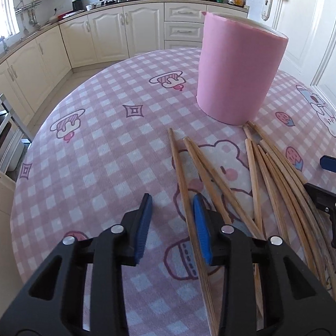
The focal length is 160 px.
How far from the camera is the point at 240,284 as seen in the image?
4.3 cm

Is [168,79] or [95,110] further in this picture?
[168,79]

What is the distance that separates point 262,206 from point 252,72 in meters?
0.115

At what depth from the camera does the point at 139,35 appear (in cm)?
126.4

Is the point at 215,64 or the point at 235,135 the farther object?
the point at 235,135

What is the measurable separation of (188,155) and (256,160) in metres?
0.068

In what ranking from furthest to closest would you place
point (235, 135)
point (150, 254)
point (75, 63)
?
point (75, 63), point (235, 135), point (150, 254)

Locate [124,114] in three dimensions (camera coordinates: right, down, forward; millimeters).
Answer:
(-49, -60, 174)

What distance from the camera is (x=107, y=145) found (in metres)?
0.155

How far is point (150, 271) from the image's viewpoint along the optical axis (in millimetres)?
105

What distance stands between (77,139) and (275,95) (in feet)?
0.928

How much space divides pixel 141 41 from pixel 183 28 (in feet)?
1.511

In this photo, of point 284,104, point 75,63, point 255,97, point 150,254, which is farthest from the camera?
point 75,63

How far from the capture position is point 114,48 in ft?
4.590

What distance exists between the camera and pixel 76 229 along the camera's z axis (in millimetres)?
118

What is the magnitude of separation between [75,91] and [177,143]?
0.181 m

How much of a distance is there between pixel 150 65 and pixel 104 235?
0.822 ft

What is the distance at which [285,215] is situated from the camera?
0.118 metres

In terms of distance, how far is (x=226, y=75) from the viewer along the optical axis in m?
0.121

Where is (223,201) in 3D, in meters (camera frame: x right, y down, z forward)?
(0.045, 0.028, 0.129)

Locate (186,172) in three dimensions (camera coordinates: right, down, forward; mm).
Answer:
(16, 4, 141)

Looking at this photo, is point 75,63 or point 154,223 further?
point 75,63

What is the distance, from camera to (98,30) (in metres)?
1.153
